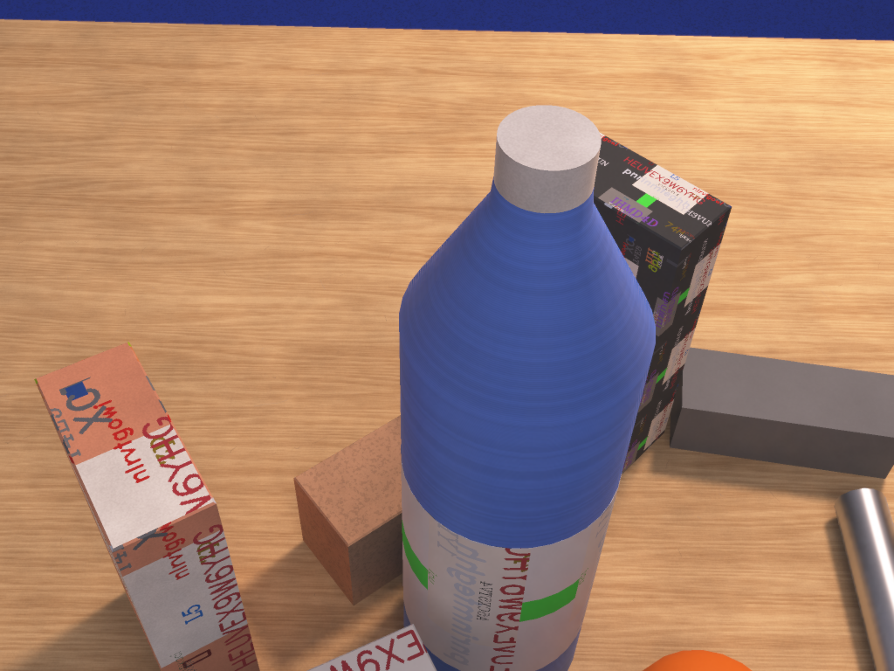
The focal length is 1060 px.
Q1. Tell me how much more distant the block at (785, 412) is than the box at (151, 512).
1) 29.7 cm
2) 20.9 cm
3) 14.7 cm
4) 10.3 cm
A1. 2) 20.9 cm

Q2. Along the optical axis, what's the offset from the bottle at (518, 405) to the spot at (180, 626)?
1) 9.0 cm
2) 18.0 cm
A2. 1) 9.0 cm

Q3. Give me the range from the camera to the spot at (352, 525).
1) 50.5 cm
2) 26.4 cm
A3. 1) 50.5 cm

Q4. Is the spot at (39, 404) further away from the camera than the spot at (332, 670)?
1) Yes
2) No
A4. 1) Yes

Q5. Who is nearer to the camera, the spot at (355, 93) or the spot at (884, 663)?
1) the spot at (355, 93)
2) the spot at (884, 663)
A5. 2) the spot at (884, 663)

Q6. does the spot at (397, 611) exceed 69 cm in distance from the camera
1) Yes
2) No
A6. 2) No

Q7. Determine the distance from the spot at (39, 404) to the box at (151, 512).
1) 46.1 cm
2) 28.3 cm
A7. 2) 28.3 cm

